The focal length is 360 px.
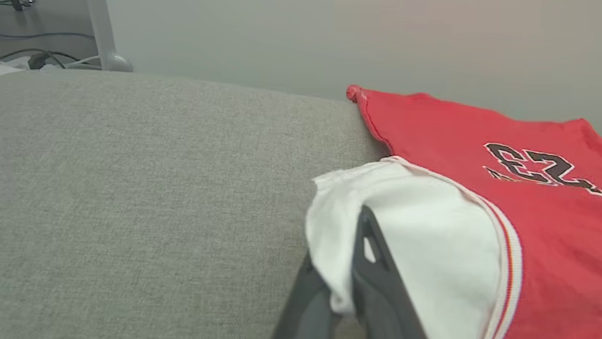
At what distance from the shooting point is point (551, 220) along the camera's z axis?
0.225m

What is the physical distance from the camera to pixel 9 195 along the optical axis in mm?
240

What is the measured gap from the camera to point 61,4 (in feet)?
4.429

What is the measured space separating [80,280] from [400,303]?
194 mm

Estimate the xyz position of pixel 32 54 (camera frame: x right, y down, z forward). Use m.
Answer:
(-0.741, -0.318, 1.058)

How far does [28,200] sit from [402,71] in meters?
0.531

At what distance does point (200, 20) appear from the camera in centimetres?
57.8

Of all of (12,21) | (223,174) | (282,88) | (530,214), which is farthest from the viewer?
(12,21)

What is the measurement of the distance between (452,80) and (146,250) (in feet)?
1.820

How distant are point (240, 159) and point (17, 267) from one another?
15.1 centimetres

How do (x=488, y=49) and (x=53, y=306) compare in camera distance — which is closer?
(x=53, y=306)

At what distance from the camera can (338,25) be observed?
0.562m

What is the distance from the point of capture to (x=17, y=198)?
239 millimetres

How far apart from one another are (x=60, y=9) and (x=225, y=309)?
4.953ft

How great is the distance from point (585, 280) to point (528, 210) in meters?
0.056

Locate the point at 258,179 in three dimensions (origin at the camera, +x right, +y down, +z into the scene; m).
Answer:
(-0.031, 0.008, 0.272)

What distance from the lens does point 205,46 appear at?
60.4 centimetres

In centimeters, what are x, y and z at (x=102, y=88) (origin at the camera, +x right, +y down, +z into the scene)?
(-18.2, -7.5, 35.2)

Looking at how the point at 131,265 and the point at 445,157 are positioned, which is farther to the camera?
the point at 445,157

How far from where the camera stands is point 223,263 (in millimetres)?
216

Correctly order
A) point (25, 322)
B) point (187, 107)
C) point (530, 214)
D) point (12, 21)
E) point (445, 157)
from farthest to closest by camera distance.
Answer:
point (12, 21) > point (187, 107) > point (445, 157) > point (530, 214) > point (25, 322)

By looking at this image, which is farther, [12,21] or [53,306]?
[12,21]

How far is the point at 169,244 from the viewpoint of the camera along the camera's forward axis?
222mm
